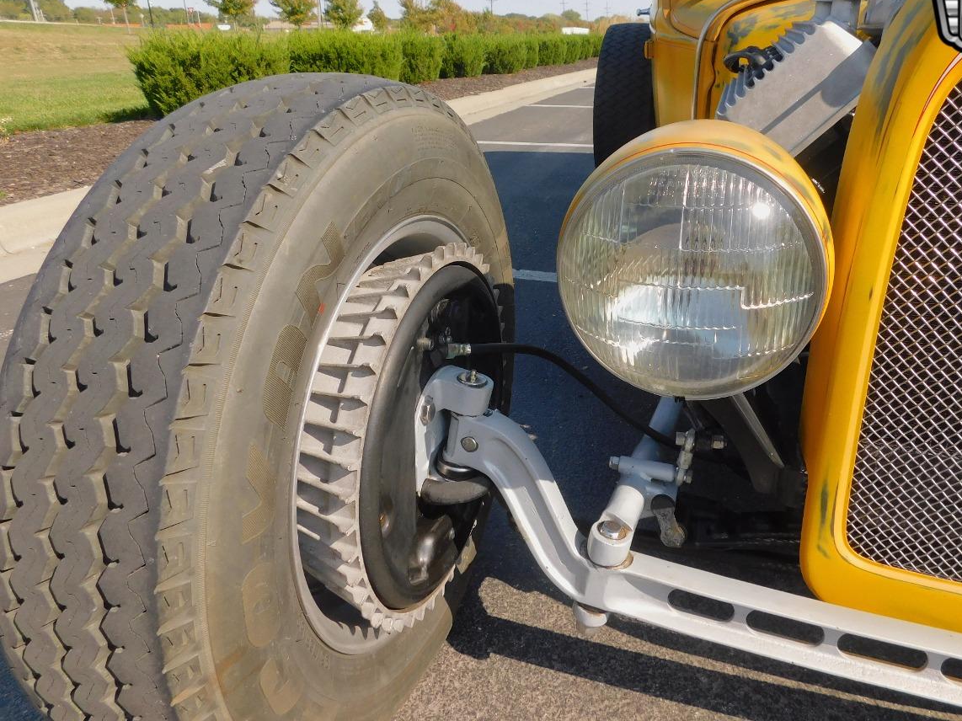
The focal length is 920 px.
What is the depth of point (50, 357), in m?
0.624
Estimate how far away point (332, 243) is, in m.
0.675
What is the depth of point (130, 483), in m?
0.577
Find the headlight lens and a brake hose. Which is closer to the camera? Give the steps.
Headlight lens: pixel (693, 274), depth: about 60.7 cm
Brake hose: pixel (565, 367), depth: about 91.1 cm
Depths: 60.7 < 91.1
Answer: headlight lens
